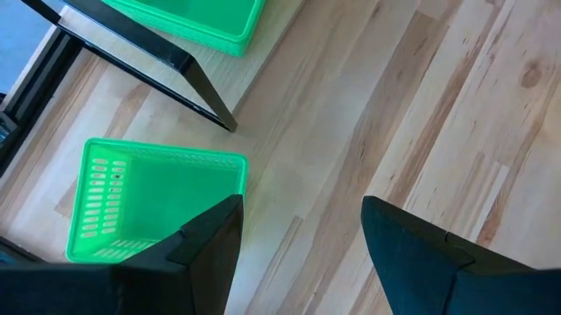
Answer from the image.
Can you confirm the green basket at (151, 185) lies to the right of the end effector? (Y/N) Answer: N
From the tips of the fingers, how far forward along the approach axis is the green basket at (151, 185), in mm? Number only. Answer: 186
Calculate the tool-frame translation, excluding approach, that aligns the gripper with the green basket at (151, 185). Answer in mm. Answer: 155 to the left; 77 down
